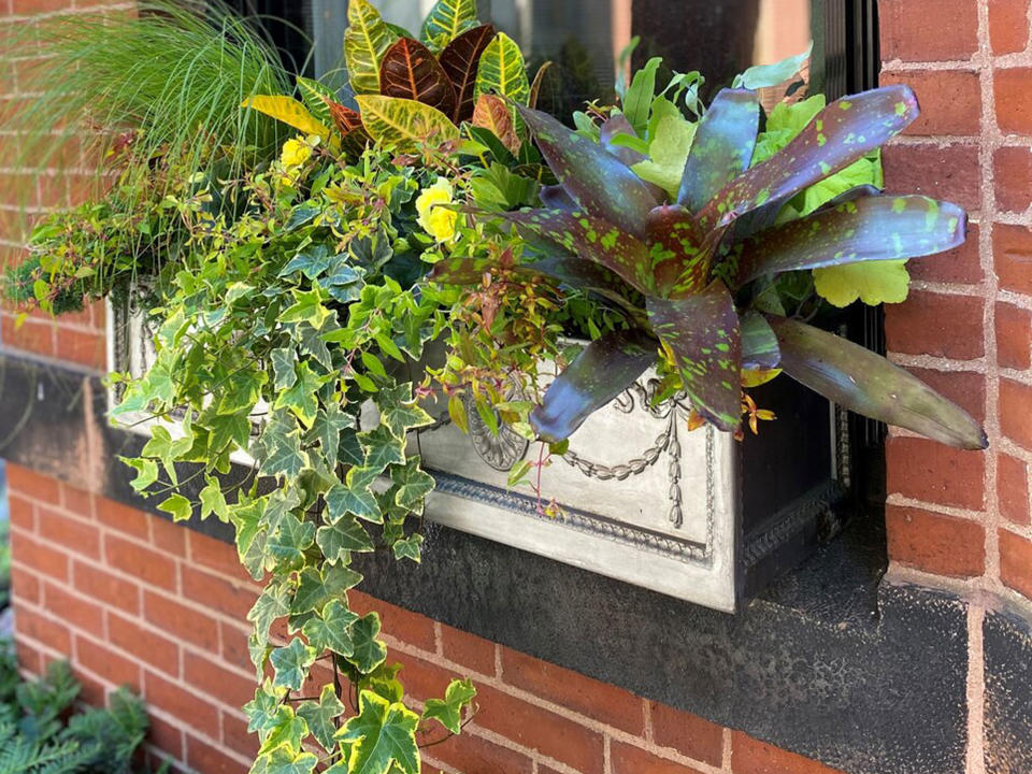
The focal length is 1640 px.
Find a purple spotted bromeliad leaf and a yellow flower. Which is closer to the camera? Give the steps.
Purple spotted bromeliad leaf: pixel (855, 237), depth ≈ 146.4 cm
Yellow flower: pixel (435, 212), depth ≈ 166.2 cm
Compare the depths: 146.4 < 166.2
Closer to the camera: purple spotted bromeliad leaf
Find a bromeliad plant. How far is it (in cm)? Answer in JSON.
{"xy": [728, 258], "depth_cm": 159.3}
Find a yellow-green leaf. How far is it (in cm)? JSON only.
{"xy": [404, 122], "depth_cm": 183.4}
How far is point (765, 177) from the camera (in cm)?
146.0
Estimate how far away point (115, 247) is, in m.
2.071
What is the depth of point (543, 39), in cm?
221.1
